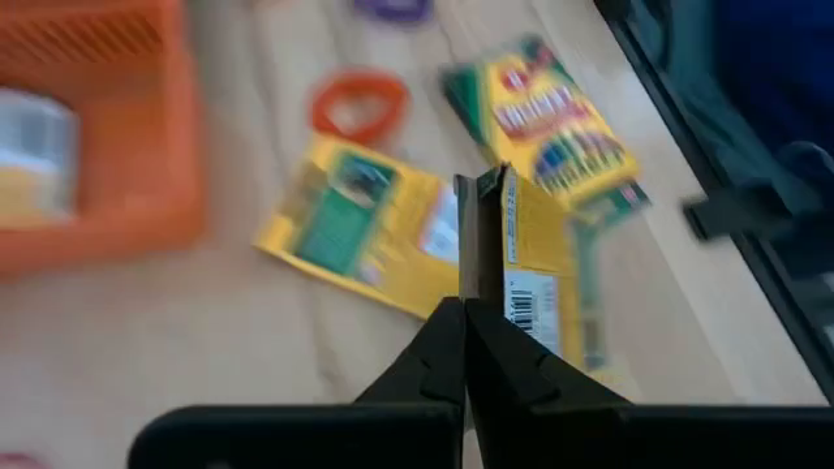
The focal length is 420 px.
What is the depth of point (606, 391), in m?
0.062
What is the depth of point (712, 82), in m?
0.268
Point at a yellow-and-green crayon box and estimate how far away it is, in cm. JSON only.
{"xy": [534, 123], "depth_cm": 23.1}
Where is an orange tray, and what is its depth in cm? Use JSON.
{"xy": [94, 52], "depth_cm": 20.3}
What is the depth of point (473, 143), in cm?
23.9
